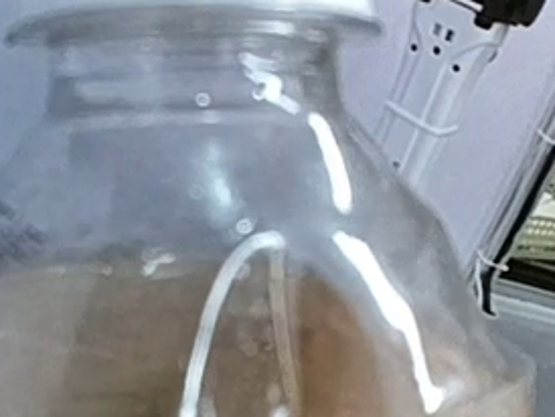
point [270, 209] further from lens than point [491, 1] No
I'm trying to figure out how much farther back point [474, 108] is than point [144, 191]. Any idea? It's 67.7cm deeper.
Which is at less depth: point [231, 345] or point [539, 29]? Point [231, 345] is the nearer one.
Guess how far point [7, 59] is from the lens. I'd estimate 65.2cm.
